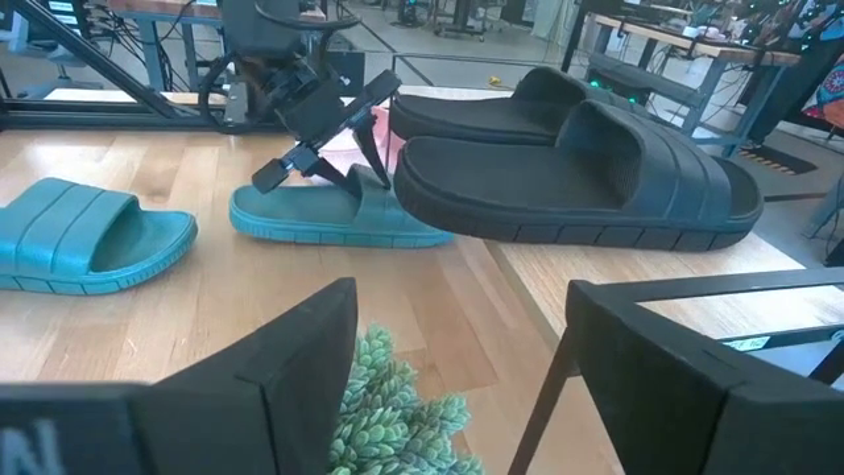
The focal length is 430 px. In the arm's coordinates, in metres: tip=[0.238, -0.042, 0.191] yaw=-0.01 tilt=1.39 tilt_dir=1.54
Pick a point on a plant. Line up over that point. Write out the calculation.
Plant: pixel (393, 433)
Spot straight below the gripper: below the picture
Gap right in the picture ≈ -0.011 m
Gap up in the picture ≈ 0.019 m
Picture right, in the arm's axes = (cos(yaw), sin(yaw)) = (cos(-0.01), sin(-0.01)) = (1.000, -0.010)
Picture up, in the arm's axes = (-sin(yaw), cos(yaw)) = (0.010, 1.000)
Move = gap right × picture right + gap up × picture up = -0.011 × (1.000, -0.010) + 0.019 × (0.010, 1.000) = (-0.011, 0.019) m
New position = tip + move = (0.238, -0.042) + (-0.011, 0.019) = (0.227, -0.023) m
Distance to move = √((-0.011)² + 0.019²) = 0.022 m
Already lined up (within 0.02 m)? 0.022 ≥ 0.02, so no
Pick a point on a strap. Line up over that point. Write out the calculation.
Strap: pixel (57, 219)
Spot straight below the gripper: below the picture
Gap right in the picture ≈ -0.303 m
Gap up in the picture ≈ 0.229 m
Picture right, in the arm's axes = (cos(yaw), sin(yaw)) = (cos(-0.01), sin(-0.01)) = (1.000, -0.010)
Picture up, in the arm's axes = (-sin(yaw), cos(yaw)) = (0.010, 1.000)
Move = gap right × picture right + gap up × picture up = -0.303 × (1.000, -0.010) + 0.229 × (0.010, 1.000) = (-0.301, 0.232) m
New position = tip + move = (0.238, -0.042) + (-0.301, 0.232) = (-0.063, 0.190) m
Distance to move = √((-0.301)² + 0.232²) = 0.380 m
Already lined up (within 0.02 m)? 0.380 ≥ 0.02, so no
